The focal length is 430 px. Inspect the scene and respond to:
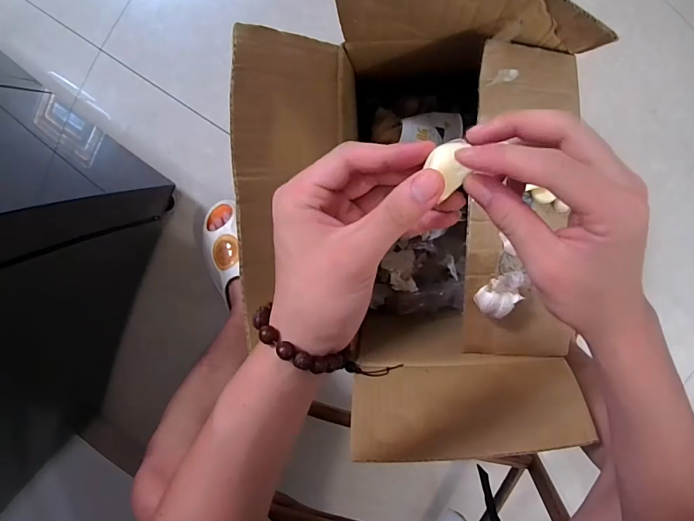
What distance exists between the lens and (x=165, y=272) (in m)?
0.833

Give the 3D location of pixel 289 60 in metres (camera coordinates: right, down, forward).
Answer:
(-0.062, -0.192, 0.387)

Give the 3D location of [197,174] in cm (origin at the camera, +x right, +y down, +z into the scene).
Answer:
(-29.6, -16.4, 79.6)

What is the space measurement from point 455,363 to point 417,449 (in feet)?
0.452

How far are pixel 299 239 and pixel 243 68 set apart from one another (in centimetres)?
21.0

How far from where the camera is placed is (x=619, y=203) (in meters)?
0.169

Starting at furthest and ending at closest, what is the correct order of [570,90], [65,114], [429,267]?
[65,114] → [429,267] → [570,90]

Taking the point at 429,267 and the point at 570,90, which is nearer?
the point at 570,90

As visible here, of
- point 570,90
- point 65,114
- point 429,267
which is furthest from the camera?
point 65,114

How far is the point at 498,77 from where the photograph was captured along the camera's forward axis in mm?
391

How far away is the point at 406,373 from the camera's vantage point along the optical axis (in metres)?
0.483

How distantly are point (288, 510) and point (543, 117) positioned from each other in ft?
1.579

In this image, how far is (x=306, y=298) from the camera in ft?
0.747

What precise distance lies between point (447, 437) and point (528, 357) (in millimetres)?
170

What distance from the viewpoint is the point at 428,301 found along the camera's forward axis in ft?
2.058

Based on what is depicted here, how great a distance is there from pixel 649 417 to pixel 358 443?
0.279 m

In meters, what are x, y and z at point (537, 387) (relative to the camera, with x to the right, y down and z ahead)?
(0.214, 0.149, 0.447)

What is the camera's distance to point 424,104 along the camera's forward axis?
58.3 cm

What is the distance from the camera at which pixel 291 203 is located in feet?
0.781

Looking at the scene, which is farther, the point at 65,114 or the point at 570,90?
the point at 65,114

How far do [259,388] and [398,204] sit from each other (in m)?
0.130

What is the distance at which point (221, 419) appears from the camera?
0.808ft

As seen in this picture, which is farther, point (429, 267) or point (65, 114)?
point (65, 114)
